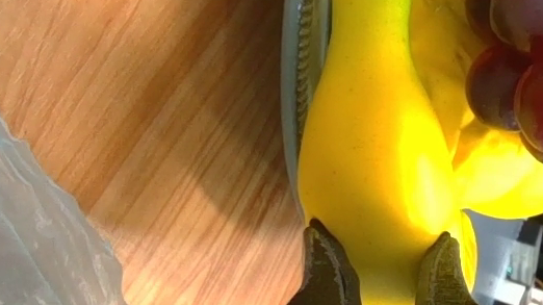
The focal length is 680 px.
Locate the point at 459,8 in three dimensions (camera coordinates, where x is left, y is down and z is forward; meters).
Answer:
(-0.045, -0.034, 0.157)

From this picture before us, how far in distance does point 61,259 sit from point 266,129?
0.232ft

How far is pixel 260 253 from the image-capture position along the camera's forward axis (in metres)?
0.207

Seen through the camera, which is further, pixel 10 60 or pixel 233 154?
pixel 233 154

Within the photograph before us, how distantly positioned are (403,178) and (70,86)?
0.061 metres

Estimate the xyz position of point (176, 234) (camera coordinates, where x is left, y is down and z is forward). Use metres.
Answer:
(0.022, 0.019, 0.166)

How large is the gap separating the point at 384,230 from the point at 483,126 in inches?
2.01

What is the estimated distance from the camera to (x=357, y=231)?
128mm

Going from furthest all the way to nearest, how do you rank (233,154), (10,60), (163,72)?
(233,154), (163,72), (10,60)

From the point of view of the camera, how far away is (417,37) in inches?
5.88

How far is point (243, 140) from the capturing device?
0.180 m

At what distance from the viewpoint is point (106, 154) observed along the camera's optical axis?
5.41 inches

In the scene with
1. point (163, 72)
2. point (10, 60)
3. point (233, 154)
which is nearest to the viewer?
point (10, 60)

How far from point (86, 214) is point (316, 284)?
0.164 ft

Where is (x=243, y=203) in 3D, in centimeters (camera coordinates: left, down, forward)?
(0.7, 1.4, 18.9)

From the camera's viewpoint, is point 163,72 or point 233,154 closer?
point 163,72

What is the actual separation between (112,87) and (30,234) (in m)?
0.030

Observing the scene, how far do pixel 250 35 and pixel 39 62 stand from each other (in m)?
0.061

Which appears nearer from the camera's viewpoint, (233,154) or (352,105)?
(352,105)

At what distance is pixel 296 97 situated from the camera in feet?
0.490

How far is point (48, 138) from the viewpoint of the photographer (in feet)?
0.407

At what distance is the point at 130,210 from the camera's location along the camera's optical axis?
0.149 metres

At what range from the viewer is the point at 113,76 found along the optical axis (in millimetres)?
133
